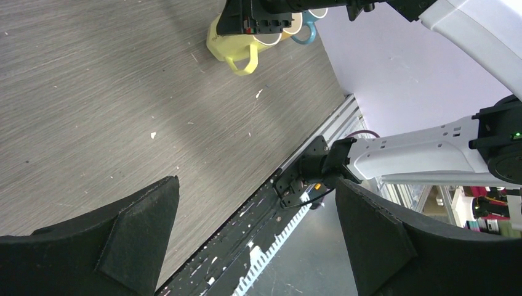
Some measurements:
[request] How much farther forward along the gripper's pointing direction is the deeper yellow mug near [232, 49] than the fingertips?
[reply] 0.296 meters.
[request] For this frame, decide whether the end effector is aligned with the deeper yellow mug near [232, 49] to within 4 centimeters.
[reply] No.
